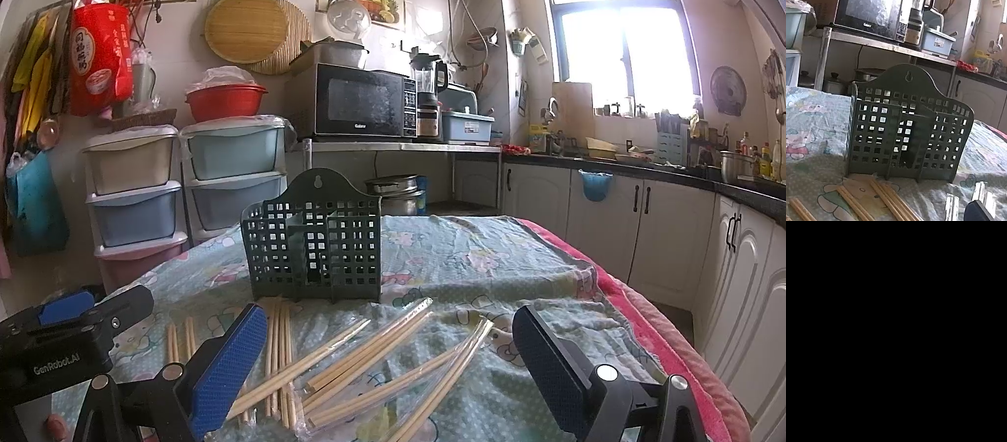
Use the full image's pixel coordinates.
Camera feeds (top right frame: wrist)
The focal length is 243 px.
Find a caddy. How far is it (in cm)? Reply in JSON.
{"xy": [909, 134], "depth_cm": 33.2}
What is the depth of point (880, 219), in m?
0.256
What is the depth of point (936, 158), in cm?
34.5
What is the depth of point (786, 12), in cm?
69.8
